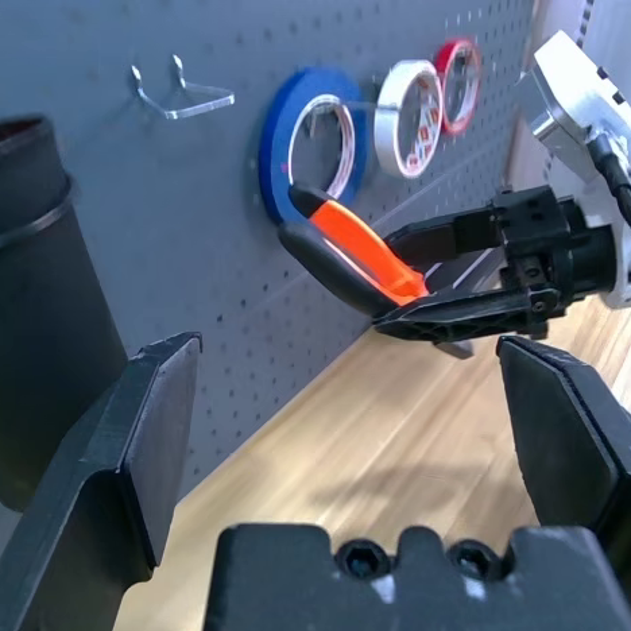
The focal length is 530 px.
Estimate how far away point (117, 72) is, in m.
0.255
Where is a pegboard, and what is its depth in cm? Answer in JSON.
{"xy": [188, 255], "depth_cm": 33.2}
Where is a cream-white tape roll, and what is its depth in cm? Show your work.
Position in the image: (406, 74)
Edge pixels: (398, 176), (417, 60)
Size in pixels = sqrt((417 - 398)^2 + (176 - 60)^2) = 118 px
True size ≈ 9.0 cm
Depth = focal length * true size / size in pixels = 530 * 9.0 / 118 = 40.4 cm
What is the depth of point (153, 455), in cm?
9.2
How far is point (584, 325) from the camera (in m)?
0.572
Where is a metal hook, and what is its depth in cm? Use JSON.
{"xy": [227, 97], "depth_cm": 29.7}
